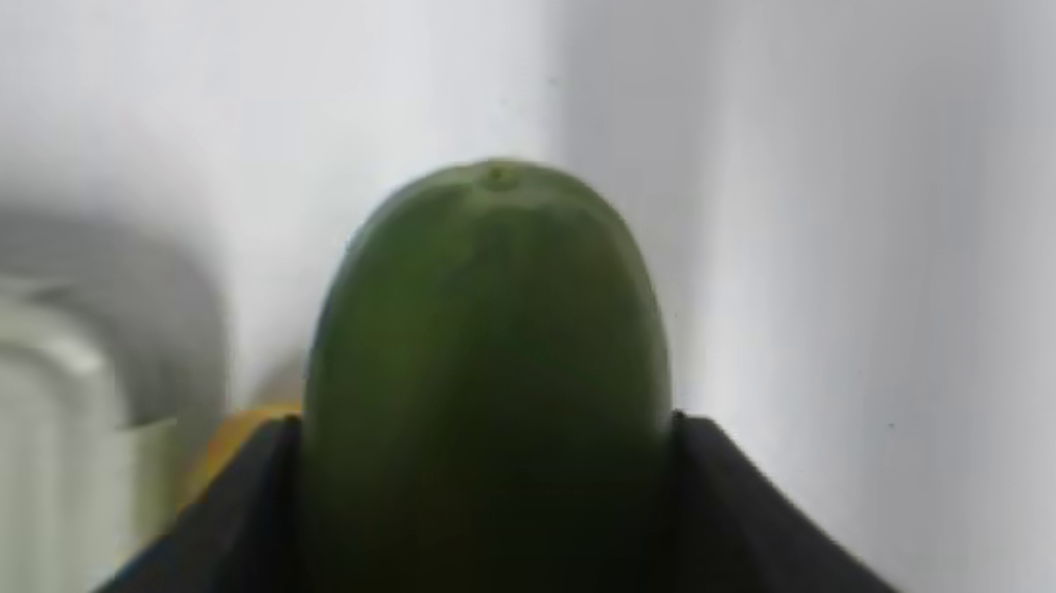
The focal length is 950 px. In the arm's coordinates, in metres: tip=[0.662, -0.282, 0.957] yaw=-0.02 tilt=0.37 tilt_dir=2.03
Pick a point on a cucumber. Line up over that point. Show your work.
Cucumber: pixel (487, 354)
Going straight down, the gripper lands at: (483, 482)
Error right in the image: about 0.005 m
Error up in the image: about 0.021 m
Image right, in the arm's axes = (cos(yaw), sin(yaw)) = (cos(-0.02), sin(-0.02)) = (1.000, -0.020)
Image up, in the arm's axes = (-sin(yaw), cos(yaw)) = (0.020, 1.000)
Move = error right * image right + error up * image up = 0.005 * (1.000, -0.020) + 0.021 * (0.020, 1.000) = (0.005, 0.021) m
Target = tip + move = (0.662, -0.282) + (0.005, 0.021) = (0.667, -0.261) m
Distance to move = sqrt(0.005^2 + 0.021^2) = 0.022 m
Lined up already (within 0.02 m)? 0.022 >= 0.02, so no
